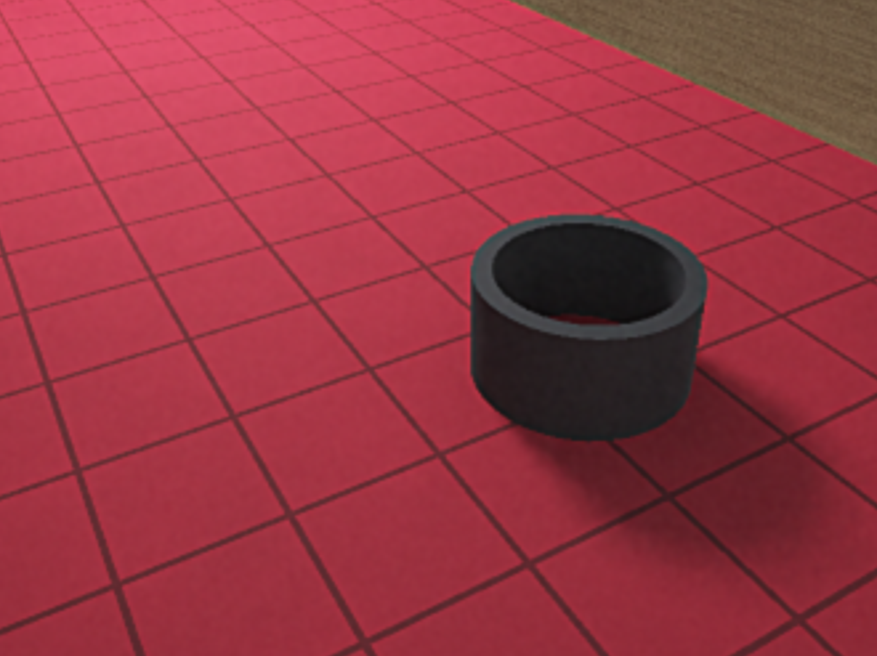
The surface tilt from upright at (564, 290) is 0°.
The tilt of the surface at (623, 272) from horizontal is 90°.
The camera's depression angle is 36°.
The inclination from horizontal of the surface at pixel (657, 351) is 90°.
